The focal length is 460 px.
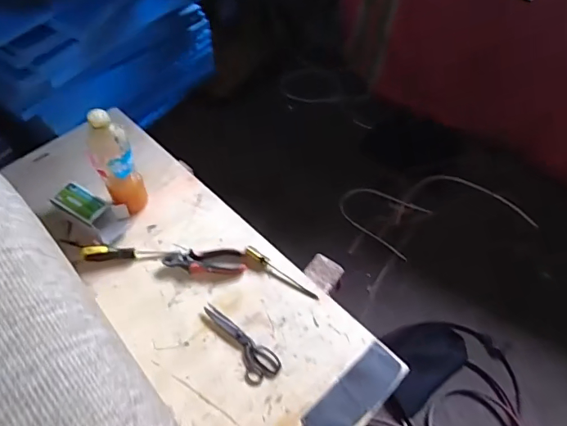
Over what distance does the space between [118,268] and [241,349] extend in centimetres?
30.9

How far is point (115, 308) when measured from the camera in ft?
2.999

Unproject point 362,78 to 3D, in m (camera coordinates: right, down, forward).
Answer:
(0.307, -0.519, 1.742)

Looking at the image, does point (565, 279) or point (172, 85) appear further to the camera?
point (565, 279)

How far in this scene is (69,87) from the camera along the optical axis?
1039 mm

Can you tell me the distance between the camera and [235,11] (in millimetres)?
1840

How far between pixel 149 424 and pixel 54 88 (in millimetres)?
823

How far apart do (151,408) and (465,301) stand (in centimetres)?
125.4

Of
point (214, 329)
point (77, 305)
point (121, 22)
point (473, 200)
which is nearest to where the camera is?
point (77, 305)

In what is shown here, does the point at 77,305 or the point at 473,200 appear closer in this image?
the point at 77,305

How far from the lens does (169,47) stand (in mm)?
1268

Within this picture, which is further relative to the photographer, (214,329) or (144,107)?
(144,107)

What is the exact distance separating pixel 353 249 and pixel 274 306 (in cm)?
63.6

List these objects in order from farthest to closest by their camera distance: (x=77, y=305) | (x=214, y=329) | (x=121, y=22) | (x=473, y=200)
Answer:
(x=473, y=200), (x=121, y=22), (x=214, y=329), (x=77, y=305)

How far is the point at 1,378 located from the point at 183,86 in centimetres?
112.4

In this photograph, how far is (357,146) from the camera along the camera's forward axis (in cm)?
180.7

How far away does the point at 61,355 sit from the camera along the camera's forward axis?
1.429ft

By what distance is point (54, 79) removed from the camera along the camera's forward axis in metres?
0.993

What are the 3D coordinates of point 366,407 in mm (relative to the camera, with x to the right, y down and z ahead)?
(155, 359, 835)

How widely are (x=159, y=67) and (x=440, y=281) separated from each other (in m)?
1.109

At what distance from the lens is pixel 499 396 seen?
4.164 ft

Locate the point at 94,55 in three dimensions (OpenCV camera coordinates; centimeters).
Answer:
(-42.1, -35.2, 104.4)

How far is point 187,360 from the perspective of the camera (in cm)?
87.6
